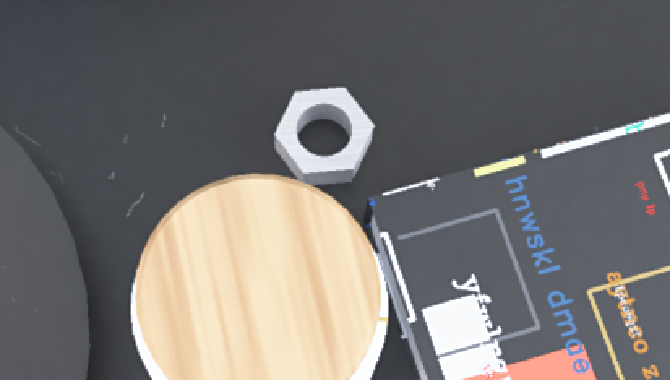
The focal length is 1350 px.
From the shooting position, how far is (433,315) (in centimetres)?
46.9

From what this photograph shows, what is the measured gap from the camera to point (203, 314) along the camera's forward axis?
371 mm

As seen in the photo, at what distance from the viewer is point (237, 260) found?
375 mm

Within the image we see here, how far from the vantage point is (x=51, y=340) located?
47.7 cm

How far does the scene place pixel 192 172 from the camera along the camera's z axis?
1.688 ft

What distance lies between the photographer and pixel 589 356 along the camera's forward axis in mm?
467

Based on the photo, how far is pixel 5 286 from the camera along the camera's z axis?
488mm

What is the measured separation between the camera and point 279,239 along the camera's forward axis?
14.87 inches
